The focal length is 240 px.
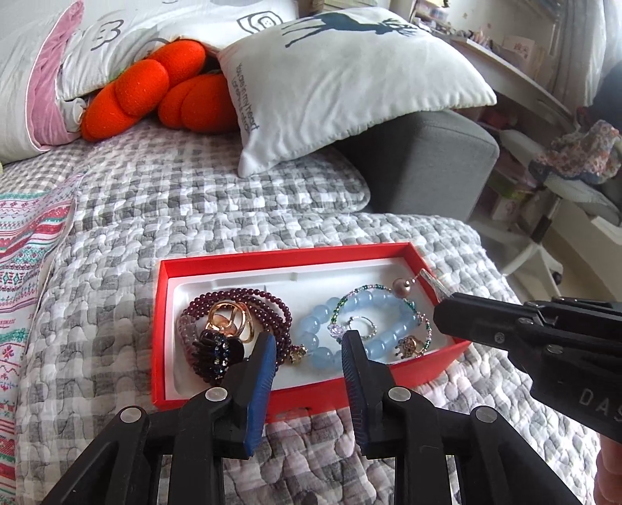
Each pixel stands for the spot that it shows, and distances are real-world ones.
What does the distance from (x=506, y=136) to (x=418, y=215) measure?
774mm

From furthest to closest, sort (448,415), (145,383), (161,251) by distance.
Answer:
(161,251) → (145,383) → (448,415)

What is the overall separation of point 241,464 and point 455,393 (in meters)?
0.160

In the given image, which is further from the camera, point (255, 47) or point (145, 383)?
point (255, 47)

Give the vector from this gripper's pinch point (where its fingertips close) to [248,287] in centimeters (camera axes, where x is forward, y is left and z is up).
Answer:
(5.3, 4.1, 1.8)

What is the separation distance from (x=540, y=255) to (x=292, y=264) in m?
1.084

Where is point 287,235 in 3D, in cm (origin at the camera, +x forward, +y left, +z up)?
(29.1, 2.4, 2.6)

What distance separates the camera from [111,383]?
14.6 cm

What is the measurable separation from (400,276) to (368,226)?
12.9cm

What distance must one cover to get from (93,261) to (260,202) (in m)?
0.214

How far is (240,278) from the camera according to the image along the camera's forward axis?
0.596 ft

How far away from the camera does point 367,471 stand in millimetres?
137

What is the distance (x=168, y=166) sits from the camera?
1.301 feet

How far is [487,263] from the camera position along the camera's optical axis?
1.037ft

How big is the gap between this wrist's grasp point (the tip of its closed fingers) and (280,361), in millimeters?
32

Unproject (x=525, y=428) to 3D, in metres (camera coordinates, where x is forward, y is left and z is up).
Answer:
(0.156, -0.176, -0.138)

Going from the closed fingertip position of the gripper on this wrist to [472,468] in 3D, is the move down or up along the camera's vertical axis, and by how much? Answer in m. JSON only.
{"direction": "down", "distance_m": 0.019}

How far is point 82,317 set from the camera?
0.571 feet

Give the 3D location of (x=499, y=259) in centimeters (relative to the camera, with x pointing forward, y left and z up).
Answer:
(93.9, -72.3, 0.5)

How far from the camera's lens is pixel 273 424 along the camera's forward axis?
0.513ft

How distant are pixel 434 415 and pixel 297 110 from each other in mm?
366

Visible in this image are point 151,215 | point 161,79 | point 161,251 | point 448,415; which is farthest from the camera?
point 161,79

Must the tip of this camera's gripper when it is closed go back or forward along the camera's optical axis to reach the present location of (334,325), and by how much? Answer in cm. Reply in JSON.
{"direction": "forward", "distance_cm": 3.7}

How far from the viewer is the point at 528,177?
101.6 centimetres

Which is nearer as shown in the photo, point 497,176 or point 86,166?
point 86,166

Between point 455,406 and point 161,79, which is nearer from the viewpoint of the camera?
point 455,406

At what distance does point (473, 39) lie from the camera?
0.826m
